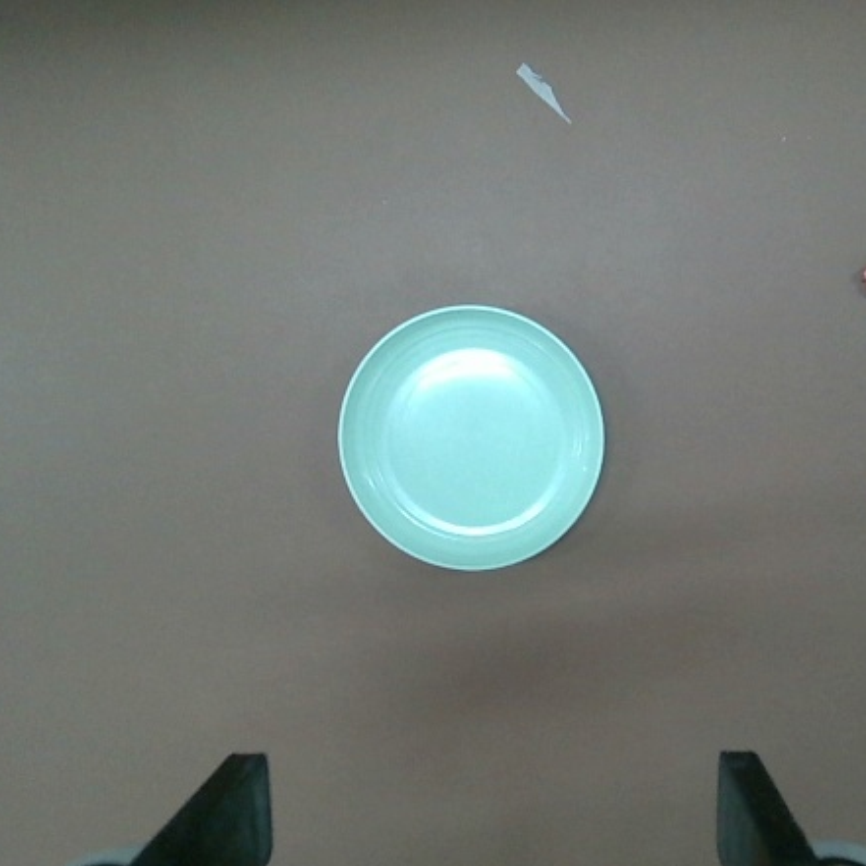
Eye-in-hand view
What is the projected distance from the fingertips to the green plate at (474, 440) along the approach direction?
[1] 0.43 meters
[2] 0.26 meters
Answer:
1
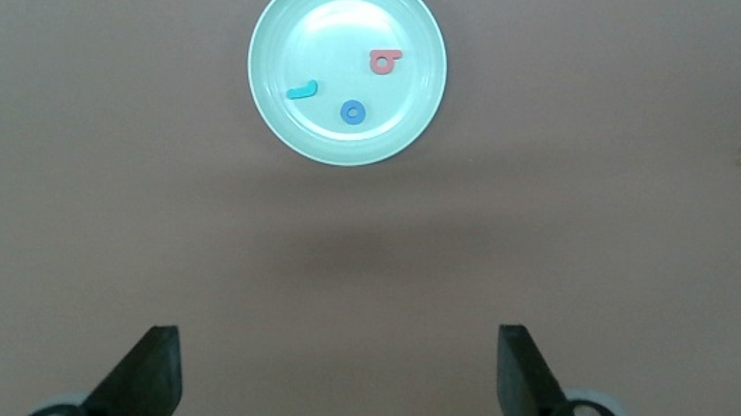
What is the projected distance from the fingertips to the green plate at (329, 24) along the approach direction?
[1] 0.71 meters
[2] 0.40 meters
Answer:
2
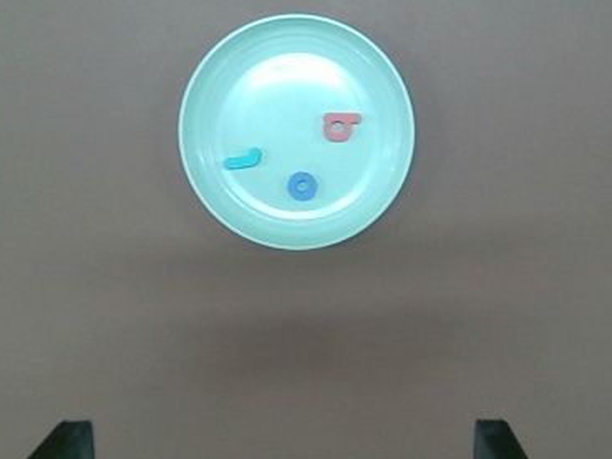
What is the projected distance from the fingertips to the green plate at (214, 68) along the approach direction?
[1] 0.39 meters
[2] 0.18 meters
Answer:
1
